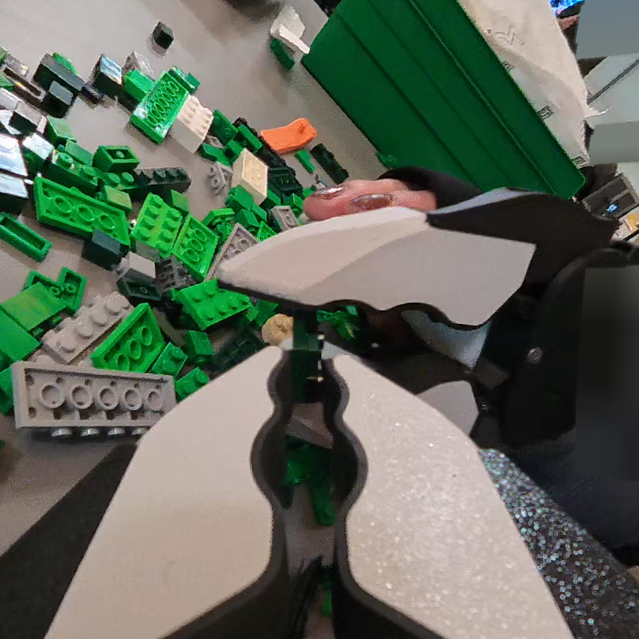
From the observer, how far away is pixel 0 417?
0.129m

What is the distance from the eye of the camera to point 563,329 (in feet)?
0.587

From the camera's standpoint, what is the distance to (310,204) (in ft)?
0.591

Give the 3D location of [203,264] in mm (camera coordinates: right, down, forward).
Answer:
(-48, -20, 225)

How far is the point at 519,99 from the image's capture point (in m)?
0.523

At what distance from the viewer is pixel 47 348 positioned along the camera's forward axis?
0.145 m

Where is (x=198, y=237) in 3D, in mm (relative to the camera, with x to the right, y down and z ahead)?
(-51, -32, 231)

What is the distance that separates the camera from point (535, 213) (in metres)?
0.161

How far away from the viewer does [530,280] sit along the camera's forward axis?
17.1 centimetres

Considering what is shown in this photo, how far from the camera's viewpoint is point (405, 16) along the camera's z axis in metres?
0.508

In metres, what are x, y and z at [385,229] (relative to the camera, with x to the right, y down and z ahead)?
(0.017, -0.021, 0.143)

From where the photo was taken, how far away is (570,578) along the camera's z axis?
6.9 cm
